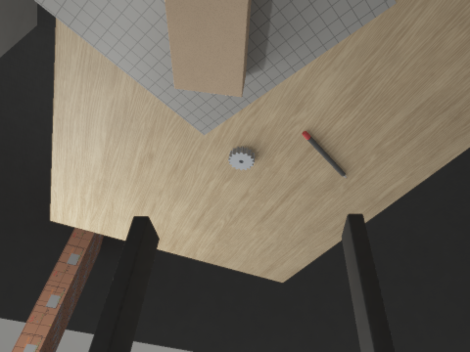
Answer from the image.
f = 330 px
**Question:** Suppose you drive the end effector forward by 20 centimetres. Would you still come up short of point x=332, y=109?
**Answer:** yes

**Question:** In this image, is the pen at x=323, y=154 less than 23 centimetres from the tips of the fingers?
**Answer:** no

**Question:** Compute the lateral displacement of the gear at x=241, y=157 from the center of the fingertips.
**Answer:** 4.1 centimetres to the left

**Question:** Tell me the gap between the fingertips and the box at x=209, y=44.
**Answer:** roughly 30.7 centimetres

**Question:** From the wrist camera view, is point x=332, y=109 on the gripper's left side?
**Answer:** no

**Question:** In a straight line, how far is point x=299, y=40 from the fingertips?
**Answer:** roughly 35.2 centimetres

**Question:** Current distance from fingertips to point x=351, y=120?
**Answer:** roughly 42.0 centimetres

